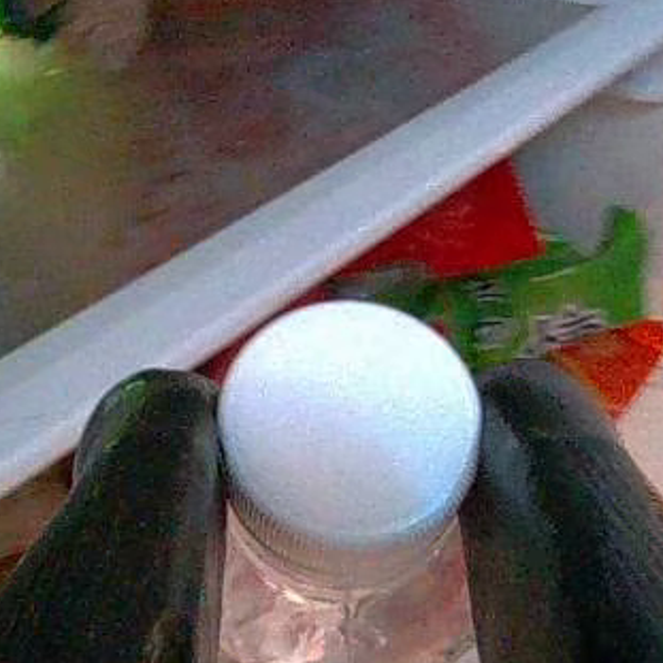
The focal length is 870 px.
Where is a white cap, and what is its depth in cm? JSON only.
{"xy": [350, 406], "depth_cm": 9.2}
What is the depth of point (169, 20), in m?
0.380
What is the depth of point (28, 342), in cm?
21.8
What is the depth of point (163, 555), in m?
0.068
